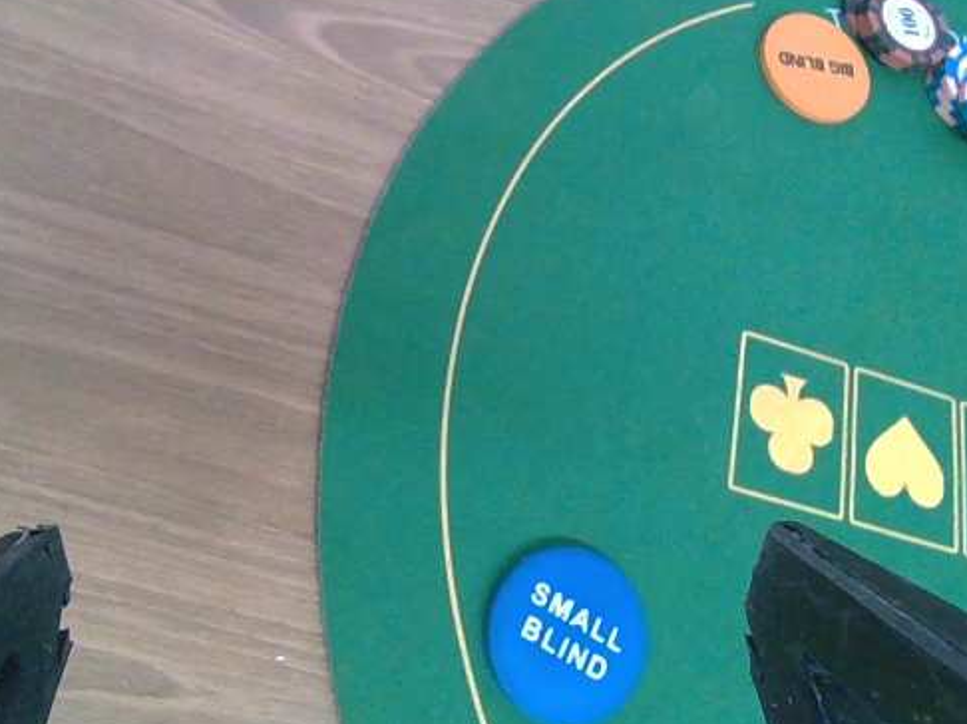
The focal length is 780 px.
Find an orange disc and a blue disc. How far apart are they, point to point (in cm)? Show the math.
Orange disc: pixel (814, 66), depth ≈ 31.1 cm
Blue disc: pixel (568, 629), depth ≈ 22.2 cm
Gap across the image ≈ 22.2 cm
Depth gap = 31.1 - 22.2 = 8.9 cm
Total distance = √(gap across the image² + depth gap²) = √(22.2² + 8.9²) = 23.9 cm
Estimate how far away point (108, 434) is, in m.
0.22
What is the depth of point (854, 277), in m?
0.29
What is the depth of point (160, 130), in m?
0.25
